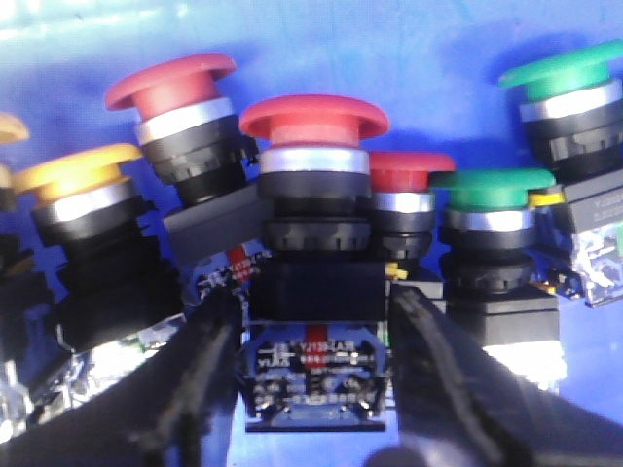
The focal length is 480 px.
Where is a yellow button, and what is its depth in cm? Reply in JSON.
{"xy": [85, 170], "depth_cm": 12.6}
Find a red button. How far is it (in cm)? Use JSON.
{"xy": [178, 83], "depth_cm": 12.8}
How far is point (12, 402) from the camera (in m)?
0.101
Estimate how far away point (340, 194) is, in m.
0.115
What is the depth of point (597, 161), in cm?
15.0
